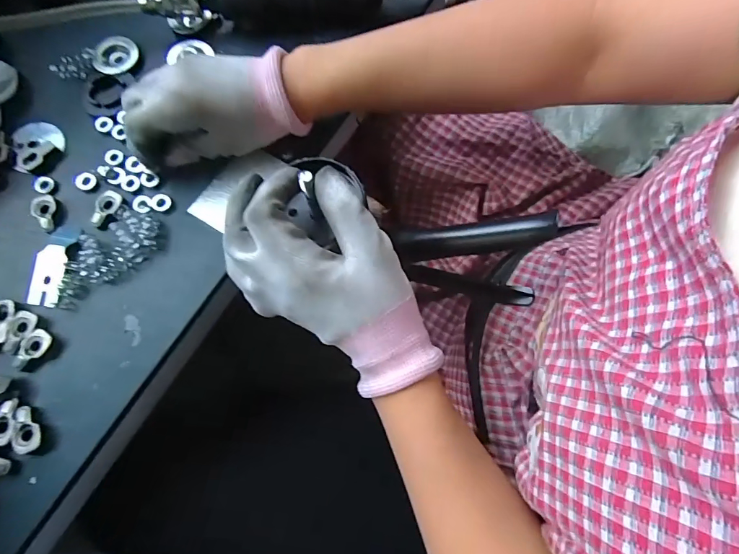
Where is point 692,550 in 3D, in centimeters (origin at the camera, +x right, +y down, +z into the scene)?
(10.9, 9.2, 13.9)

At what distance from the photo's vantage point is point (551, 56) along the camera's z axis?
0.28 meters

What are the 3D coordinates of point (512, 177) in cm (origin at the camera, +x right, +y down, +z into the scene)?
(13.9, -9.7, 40.0)

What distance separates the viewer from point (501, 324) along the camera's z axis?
0.33 m

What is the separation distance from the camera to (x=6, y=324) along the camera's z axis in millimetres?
283

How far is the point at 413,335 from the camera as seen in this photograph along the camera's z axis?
0.24 m

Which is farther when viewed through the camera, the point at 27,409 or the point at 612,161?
the point at 612,161

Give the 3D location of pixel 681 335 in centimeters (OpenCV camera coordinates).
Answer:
(12.9, 2.4, 17.0)

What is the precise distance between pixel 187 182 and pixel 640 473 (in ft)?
1.09

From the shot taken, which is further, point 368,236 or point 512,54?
point 512,54

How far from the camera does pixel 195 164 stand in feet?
1.06

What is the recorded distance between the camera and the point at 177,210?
1.044ft

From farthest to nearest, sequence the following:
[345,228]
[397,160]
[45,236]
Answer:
1. [397,160]
2. [45,236]
3. [345,228]

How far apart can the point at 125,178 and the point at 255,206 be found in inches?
6.72

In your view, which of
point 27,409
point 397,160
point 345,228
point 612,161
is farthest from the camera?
point 612,161

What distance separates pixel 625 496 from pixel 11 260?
406mm

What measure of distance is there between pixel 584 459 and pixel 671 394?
0.156 ft

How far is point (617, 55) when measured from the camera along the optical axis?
0.27 metres

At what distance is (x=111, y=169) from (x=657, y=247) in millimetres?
370

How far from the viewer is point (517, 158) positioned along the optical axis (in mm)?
399

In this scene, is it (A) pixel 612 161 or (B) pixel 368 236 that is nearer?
(B) pixel 368 236

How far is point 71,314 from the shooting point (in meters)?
0.29

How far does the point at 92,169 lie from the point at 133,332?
5.53 inches
